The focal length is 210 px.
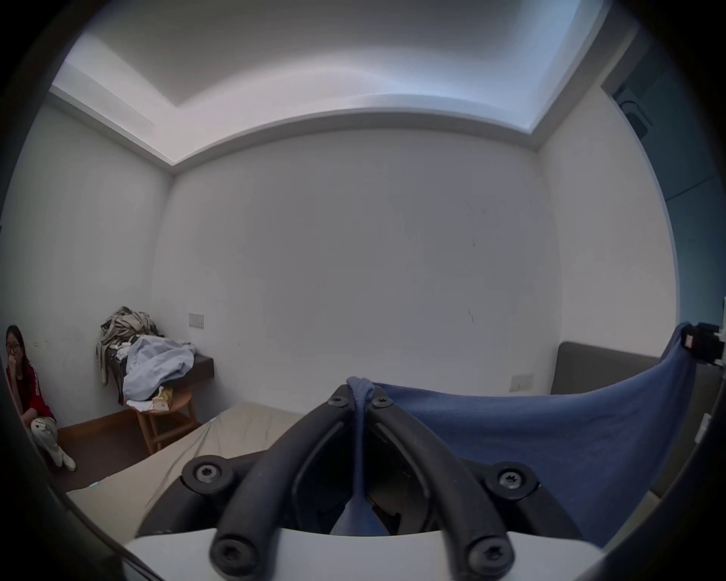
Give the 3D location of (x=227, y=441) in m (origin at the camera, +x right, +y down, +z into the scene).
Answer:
(-0.638, 0.701, 0.714)

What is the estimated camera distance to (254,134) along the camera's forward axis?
1.157 meters

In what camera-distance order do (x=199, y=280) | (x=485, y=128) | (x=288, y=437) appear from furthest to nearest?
(x=199, y=280) > (x=485, y=128) > (x=288, y=437)

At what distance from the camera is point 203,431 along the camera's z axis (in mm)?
718

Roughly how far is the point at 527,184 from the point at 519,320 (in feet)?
2.951

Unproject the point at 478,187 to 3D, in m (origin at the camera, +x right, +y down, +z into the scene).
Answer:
(0.686, -0.626, 1.075)

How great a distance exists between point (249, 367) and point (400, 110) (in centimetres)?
185.7

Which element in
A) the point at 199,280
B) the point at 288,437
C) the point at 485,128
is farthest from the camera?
the point at 199,280

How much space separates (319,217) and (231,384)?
1.225m

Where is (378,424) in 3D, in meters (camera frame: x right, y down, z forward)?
(0.006, 0.053, 0.076)

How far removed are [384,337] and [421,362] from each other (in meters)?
0.237

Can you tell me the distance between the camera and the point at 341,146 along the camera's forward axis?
119.3 centimetres

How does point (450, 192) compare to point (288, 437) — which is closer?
point (288, 437)

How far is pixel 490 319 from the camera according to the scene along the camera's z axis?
102.9 centimetres

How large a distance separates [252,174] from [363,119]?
85.3cm

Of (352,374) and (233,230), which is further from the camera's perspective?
(233,230)

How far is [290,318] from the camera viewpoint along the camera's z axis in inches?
45.68

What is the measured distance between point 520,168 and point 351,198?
1172 mm

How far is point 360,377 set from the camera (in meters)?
1.094

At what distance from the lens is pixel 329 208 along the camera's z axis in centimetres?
117.3

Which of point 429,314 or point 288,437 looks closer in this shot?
point 288,437

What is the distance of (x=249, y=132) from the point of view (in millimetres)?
1131

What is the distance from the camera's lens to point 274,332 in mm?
1167
